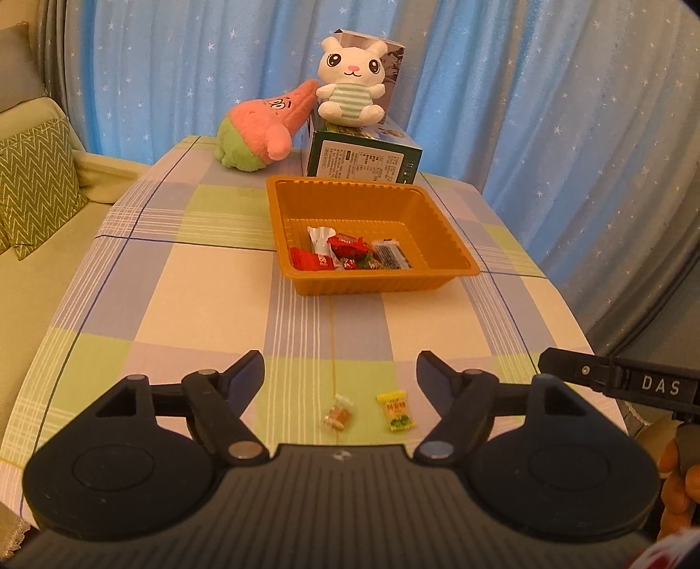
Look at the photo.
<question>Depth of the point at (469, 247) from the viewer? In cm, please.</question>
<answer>Close to 58.5 centimeters.</answer>
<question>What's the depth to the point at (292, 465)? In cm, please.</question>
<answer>Roughly 5.5 centimeters from the viewpoint.</answer>
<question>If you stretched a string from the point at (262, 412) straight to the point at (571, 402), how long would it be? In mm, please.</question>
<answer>They're about 274 millimeters apart.</answer>
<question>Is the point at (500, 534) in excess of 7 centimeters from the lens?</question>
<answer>No</answer>
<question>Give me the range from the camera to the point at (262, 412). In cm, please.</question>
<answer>I'd estimate 28.6 centimeters.</answer>
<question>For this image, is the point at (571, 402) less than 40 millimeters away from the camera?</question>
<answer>No</answer>
